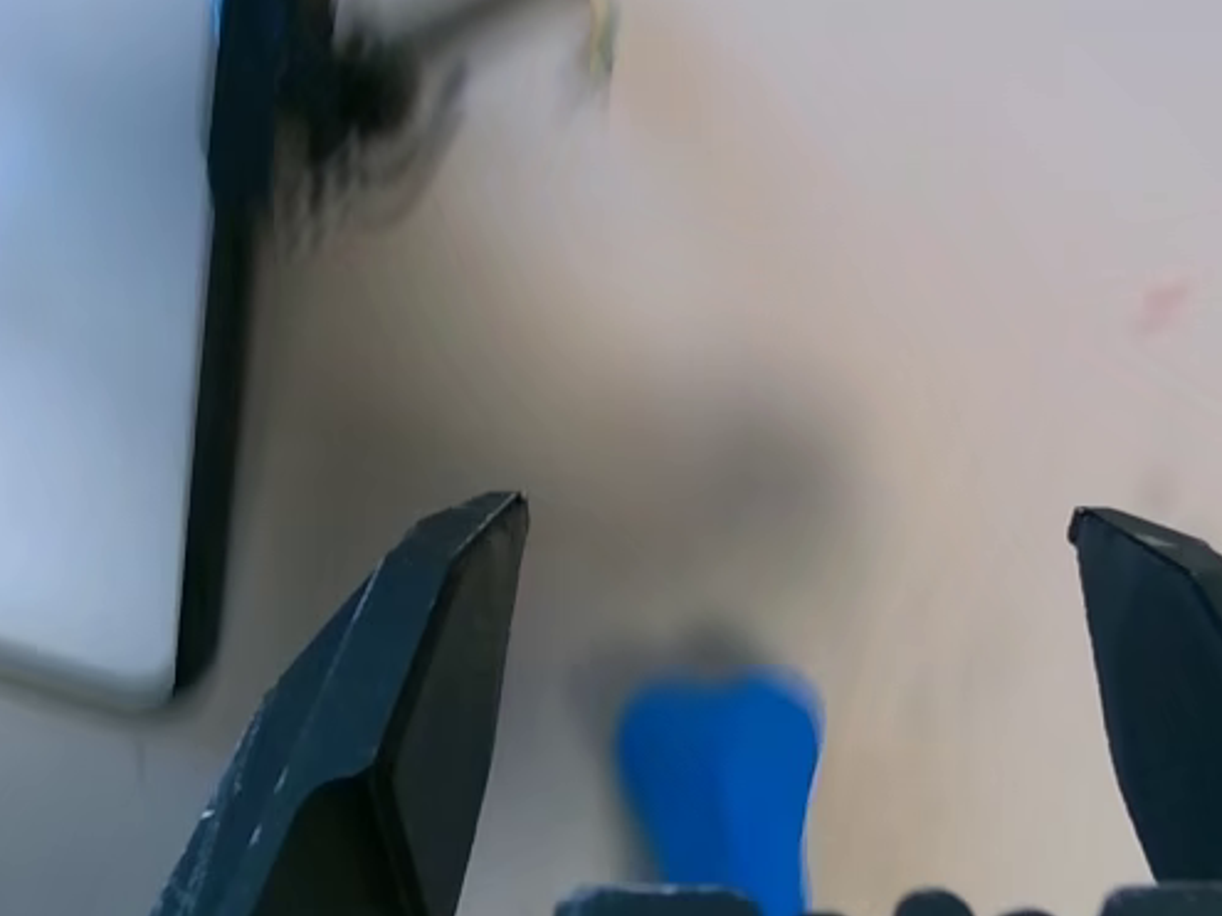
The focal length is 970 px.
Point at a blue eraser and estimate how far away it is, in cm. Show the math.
Location: (717, 788)
Edges: (625, 801), (808, 801)
Apparent span = 808 - 625 = 183 px
Physical span ≈ 2.8 cm
Depth = focal length × physical span / apparent span = 970 × 2.8 / 183 = 14.8 cm
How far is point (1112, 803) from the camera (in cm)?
14.7
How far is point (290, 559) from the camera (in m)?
0.151
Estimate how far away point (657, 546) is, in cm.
15.2
